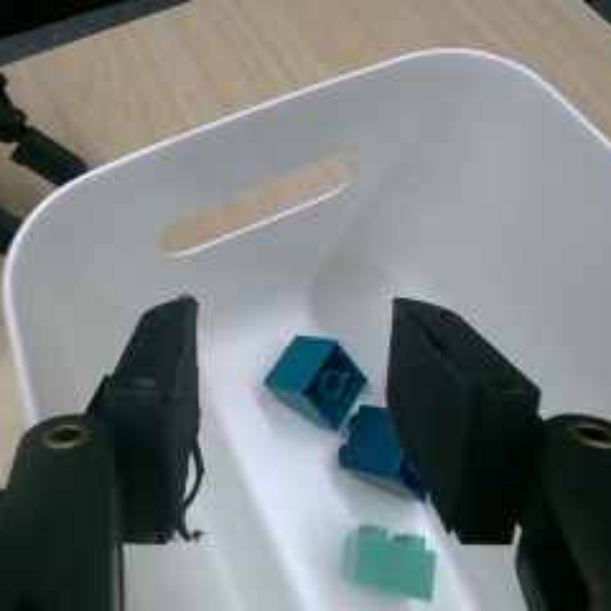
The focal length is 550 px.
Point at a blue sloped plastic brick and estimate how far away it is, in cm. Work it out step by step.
Pixel: (316, 380)
Edge pixels: (284, 355), (354, 401)
Size in the image = sqrt((354 - 284)**2 + (401 - 355)**2) = 84 px
Actual size ~ 4.0 cm
Distance from the camera = focal length * actual size / size in the image = 550 * 4.0 / 84 = 26.2 cm
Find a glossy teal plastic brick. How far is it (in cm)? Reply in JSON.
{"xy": [388, 563], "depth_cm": 21.9}
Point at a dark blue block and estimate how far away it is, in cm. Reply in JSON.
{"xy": [372, 459], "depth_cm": 24.4}
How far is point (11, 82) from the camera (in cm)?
38.8
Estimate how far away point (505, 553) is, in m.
0.244
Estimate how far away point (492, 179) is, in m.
0.208
